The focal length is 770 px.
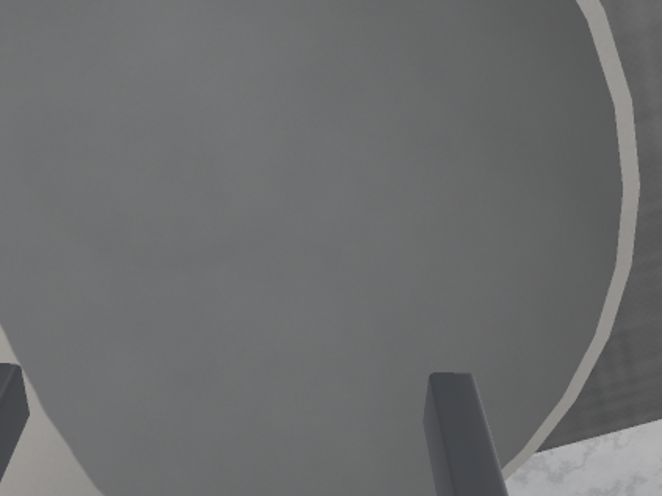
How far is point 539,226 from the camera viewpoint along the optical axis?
0.569 ft

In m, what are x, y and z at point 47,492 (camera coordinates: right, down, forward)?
(-0.075, 0.065, 0.207)

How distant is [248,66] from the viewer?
0.628 feet

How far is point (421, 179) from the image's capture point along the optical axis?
197 millimetres

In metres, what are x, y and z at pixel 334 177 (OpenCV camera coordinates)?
(0.001, -0.019, 0.207)

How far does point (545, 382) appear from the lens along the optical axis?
0.564 ft

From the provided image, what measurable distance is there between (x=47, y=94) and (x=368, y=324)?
104mm

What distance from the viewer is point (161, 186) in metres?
0.21

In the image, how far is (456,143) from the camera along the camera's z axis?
0.608ft

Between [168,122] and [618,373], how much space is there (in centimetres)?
16.3

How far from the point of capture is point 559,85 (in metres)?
0.15

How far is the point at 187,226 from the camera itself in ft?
0.70

